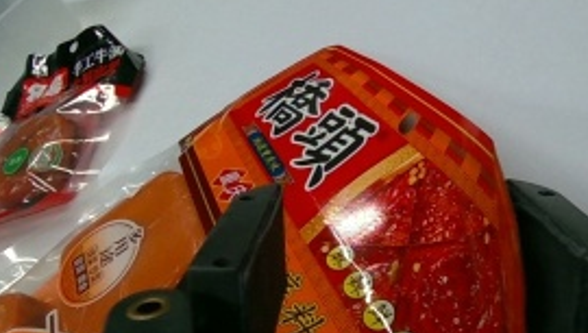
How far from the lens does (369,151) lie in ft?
0.513

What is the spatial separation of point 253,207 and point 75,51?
0.297m

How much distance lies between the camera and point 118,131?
0.290 meters

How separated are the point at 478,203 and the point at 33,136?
25.8 centimetres

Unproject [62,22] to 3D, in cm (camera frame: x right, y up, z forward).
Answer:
(-18.3, 11.4, 40.6)

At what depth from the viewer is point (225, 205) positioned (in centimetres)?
16.9

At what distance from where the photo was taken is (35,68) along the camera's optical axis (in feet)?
1.180

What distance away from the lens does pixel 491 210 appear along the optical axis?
11.9 centimetres

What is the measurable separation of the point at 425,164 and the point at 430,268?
0.035 m

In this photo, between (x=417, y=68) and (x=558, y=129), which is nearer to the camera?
(x=558, y=129)

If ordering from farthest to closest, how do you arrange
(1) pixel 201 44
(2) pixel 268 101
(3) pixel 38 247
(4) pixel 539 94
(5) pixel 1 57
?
(5) pixel 1 57
(1) pixel 201 44
(3) pixel 38 247
(2) pixel 268 101
(4) pixel 539 94

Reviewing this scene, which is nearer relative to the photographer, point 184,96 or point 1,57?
point 184,96

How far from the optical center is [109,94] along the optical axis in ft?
0.982

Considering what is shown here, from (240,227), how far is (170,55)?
10.18 inches

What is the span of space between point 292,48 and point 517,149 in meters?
0.141

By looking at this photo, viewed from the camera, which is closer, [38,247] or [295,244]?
[295,244]

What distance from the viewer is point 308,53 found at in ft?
0.785

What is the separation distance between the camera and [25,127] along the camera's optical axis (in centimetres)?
30.3

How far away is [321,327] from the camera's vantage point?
123mm

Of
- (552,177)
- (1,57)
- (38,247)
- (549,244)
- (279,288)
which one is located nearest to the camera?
(549,244)

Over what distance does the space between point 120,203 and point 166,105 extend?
97mm

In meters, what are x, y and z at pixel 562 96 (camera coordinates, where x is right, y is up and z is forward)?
(0.086, 0.023, 0.143)

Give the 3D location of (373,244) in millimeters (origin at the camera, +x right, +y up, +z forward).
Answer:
(23, -22, 132)
